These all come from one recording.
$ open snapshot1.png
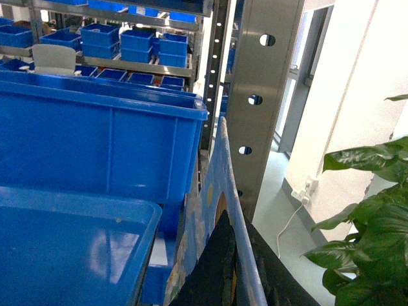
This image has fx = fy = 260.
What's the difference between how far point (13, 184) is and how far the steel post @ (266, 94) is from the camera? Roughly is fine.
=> approx. 17 cm
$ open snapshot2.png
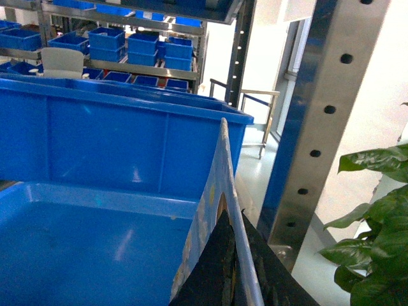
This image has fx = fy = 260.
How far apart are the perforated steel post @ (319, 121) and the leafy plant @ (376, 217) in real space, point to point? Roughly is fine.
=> approx. 86 cm
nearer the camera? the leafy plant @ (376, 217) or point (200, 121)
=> point (200, 121)
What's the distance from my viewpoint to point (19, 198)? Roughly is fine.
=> approx. 39 cm
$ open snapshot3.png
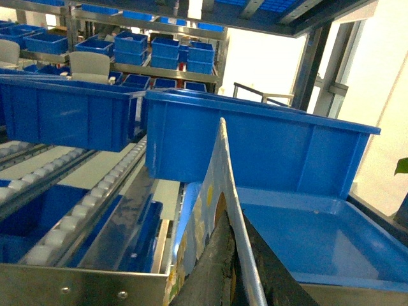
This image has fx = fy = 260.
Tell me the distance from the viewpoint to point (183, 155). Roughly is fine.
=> approx. 47 cm
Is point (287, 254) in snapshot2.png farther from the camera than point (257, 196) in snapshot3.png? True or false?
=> false
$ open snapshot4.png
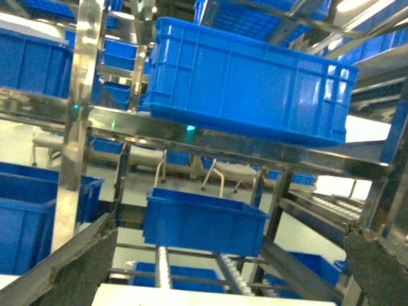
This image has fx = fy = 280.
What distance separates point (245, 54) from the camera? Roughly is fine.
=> approx. 52 cm
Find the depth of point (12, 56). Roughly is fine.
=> approx. 72 cm
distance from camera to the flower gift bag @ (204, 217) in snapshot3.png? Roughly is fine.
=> approx. 14 cm
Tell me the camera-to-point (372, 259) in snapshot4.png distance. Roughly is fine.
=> approx. 8 cm
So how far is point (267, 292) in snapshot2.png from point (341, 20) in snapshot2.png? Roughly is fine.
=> approx. 26 cm
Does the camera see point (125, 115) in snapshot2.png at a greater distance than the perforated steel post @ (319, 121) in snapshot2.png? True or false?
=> true
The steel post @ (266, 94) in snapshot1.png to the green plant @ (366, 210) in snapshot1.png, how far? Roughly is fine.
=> approx. 85 cm
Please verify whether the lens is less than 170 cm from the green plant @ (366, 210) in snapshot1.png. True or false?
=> true
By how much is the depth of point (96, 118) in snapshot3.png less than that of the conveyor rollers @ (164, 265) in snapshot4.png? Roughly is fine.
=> 15 cm
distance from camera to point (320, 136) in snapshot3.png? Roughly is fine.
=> approx. 48 cm
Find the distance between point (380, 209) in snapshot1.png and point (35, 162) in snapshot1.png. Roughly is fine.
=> approx. 94 cm
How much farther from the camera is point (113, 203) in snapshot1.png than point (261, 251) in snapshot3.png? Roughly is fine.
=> 33 cm
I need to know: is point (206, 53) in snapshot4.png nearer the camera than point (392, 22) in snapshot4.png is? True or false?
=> true
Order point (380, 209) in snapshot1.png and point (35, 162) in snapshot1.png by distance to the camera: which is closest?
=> point (35, 162) in snapshot1.png
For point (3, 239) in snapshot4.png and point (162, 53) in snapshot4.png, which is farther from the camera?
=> point (3, 239) in snapshot4.png
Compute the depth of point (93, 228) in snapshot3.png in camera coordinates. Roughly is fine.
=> approx. 42 cm
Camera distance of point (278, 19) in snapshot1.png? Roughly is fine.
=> approx. 22 cm
